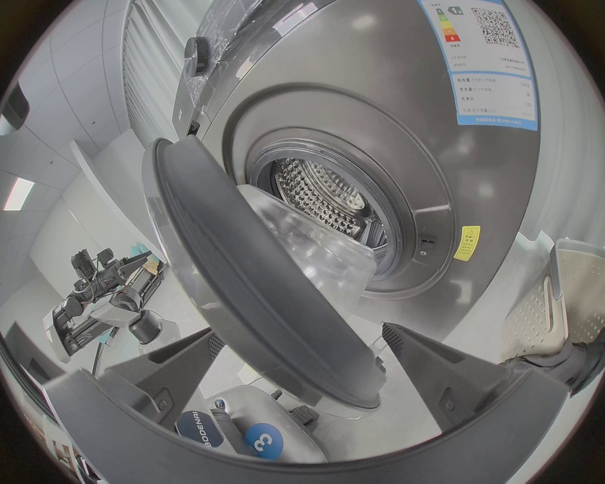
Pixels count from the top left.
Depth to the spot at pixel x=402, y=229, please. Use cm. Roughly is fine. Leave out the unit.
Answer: 18
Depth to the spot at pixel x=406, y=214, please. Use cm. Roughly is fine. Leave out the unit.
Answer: 16
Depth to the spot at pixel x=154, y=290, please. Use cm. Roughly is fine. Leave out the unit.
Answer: 183
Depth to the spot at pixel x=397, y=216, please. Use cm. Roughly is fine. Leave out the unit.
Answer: 17
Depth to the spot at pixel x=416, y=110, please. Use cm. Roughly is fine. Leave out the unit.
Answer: 8
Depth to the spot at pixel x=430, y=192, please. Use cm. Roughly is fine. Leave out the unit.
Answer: 12
